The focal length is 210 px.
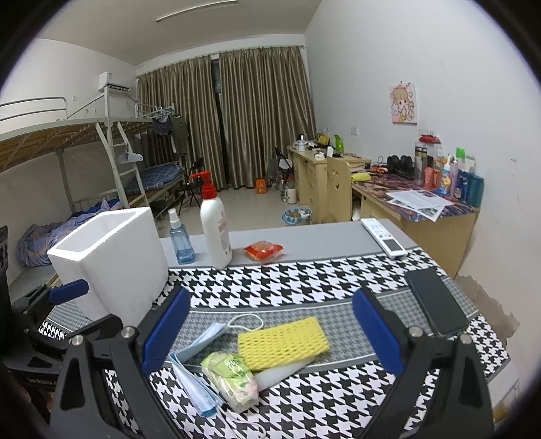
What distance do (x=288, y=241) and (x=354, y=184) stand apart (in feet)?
2.099

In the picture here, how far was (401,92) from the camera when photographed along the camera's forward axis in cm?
99.4

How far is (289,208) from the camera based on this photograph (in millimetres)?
2723

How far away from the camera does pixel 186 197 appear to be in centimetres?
344.1

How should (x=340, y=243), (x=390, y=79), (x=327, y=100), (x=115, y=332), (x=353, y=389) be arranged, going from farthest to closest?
(x=327, y=100) → (x=390, y=79) → (x=340, y=243) → (x=353, y=389) → (x=115, y=332)

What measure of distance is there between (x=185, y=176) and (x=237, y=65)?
2347 mm

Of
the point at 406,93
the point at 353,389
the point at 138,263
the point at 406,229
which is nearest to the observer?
the point at 353,389

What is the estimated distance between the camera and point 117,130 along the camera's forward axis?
5.583 feet

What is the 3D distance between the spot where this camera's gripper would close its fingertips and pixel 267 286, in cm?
24.4

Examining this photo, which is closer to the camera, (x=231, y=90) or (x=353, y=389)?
(x=353, y=389)

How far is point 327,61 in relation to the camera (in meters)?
2.075

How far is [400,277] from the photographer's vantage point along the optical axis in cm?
33.7

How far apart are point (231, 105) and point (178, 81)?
3.936ft

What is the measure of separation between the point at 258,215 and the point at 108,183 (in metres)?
2.436

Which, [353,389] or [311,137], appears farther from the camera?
[311,137]

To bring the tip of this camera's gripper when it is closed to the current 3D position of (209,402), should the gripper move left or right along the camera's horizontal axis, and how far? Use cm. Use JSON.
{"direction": "left", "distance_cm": 6.8}

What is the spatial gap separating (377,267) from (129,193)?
3.356 metres

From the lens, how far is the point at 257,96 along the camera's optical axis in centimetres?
315.1

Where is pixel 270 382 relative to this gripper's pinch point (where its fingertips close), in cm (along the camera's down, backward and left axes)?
(14.2, -6.5, 0.1)

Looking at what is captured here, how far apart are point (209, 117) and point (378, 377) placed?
13.120ft

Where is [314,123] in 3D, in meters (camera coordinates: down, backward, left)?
(-1.934, -3.351, -0.790)

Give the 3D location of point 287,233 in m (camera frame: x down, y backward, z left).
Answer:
(0.010, -0.536, -0.043)

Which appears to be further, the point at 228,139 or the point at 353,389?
the point at 228,139

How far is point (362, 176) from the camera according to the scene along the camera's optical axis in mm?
965

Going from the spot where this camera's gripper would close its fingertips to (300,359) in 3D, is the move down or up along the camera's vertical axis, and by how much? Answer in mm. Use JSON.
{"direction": "down", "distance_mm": 117}

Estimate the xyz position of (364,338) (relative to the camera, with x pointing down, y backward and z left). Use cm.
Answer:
(15.2, -23.9, -13.0)

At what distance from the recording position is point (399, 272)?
351mm
